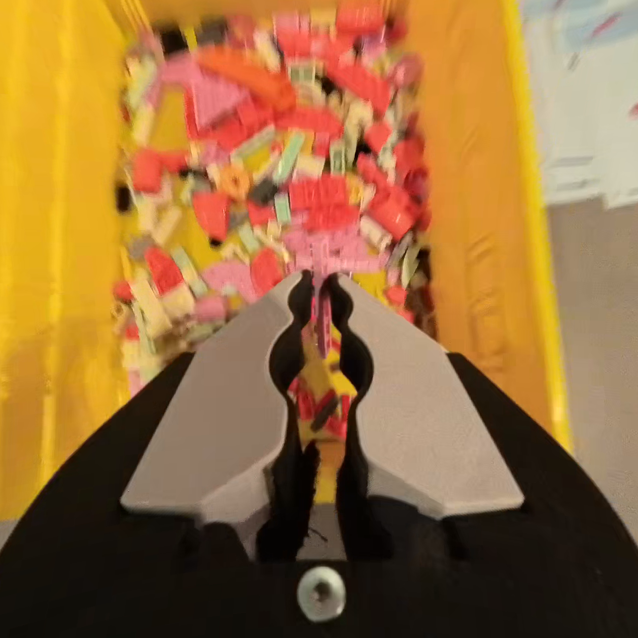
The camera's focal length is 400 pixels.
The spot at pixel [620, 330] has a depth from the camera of 22.6 centimeters.
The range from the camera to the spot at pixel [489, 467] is 7.0 centimeters.
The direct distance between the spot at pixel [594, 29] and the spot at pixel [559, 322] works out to 18.7 centimeters.
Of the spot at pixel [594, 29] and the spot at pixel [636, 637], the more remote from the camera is the spot at pixel [594, 29].
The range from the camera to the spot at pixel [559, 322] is 22.9 centimeters.
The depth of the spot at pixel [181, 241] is 24.4 centimeters.
